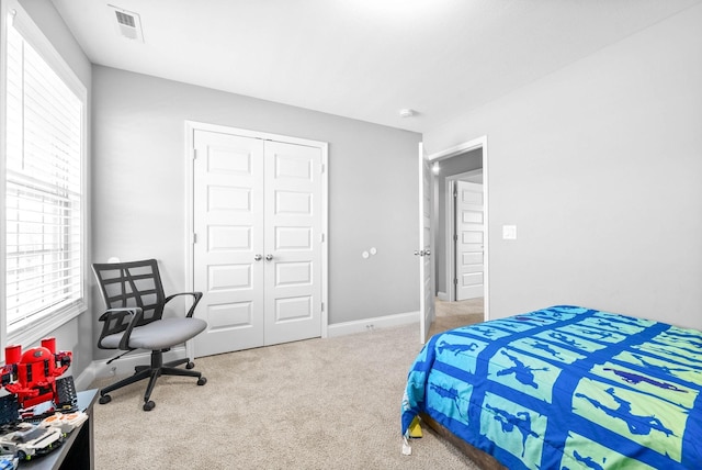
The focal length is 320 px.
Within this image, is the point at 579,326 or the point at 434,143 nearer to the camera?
the point at 579,326

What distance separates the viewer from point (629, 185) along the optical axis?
2252 mm

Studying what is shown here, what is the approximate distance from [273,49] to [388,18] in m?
0.90

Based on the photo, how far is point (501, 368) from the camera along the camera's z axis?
1.44 metres

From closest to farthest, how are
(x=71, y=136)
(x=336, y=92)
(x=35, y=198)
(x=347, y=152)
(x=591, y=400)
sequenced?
(x=591, y=400) → (x=35, y=198) → (x=71, y=136) → (x=336, y=92) → (x=347, y=152)

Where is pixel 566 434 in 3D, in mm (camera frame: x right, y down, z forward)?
(779, 719, 1161)

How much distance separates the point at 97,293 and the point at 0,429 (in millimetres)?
1935

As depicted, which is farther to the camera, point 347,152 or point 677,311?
point 347,152

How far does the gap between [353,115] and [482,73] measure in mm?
1461

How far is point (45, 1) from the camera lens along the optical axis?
185cm

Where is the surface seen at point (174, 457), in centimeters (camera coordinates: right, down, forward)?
(-91, 115, 166)

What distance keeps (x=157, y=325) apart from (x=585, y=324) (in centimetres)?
294

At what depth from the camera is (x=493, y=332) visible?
1.78 meters

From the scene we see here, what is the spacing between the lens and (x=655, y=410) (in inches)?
41.3

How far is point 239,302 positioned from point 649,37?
381 cm

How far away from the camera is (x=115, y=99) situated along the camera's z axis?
8.81 feet

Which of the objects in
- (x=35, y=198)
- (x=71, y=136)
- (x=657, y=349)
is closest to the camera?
(x=657, y=349)

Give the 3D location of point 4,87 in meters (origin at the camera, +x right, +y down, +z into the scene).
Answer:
(-1.57, -0.67, 1.46)

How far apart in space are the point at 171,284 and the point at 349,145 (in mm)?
2367

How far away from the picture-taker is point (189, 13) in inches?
79.9

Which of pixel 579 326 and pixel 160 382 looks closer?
pixel 579 326

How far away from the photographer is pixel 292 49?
2.41 metres

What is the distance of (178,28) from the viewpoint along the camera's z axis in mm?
2168
